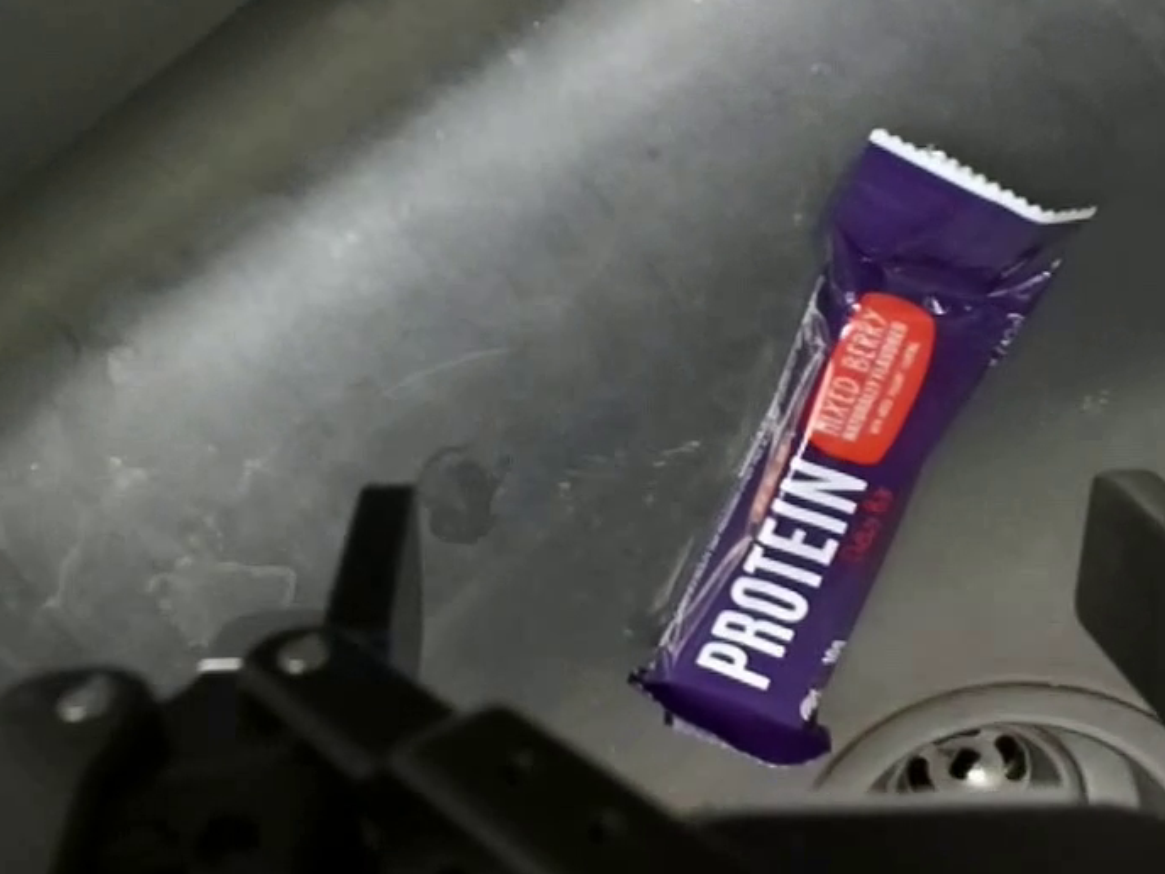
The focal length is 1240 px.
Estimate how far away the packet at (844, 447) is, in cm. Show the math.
Actual span ≈ 14.0 cm
Edge pixels: (704, 733), (979, 174)
Span in pixels = sqrt((979 - 704)^2 + (733 - 174)^2) = 623 px
Distance from the camera = focal length * actual span / span in pixels = 1240 * 14.0 / 623 = 27.9 cm
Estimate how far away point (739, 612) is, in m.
0.278
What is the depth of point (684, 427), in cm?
28.6
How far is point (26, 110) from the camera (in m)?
0.214
